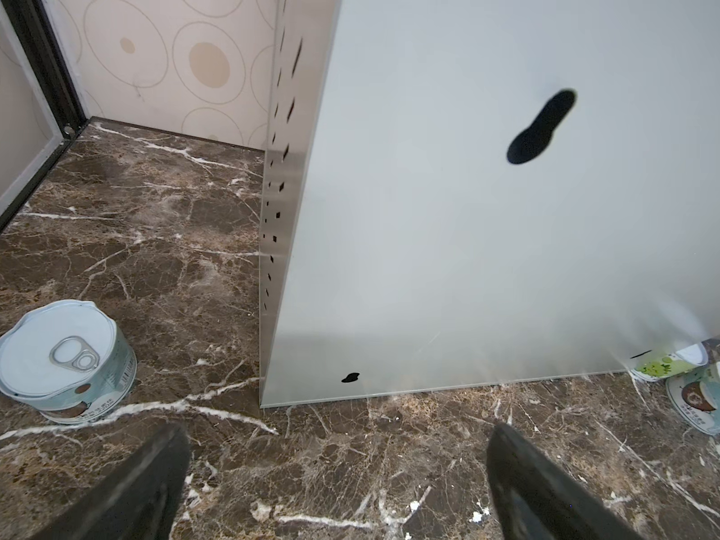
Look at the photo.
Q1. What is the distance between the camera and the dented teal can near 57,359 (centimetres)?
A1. 20.4

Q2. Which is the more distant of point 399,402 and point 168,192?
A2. point 168,192

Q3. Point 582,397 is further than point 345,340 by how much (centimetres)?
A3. 22.1

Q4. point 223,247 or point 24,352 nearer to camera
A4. point 24,352

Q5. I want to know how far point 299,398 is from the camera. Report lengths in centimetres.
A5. 28.2

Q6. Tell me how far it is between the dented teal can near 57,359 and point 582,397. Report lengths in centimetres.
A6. 56.4

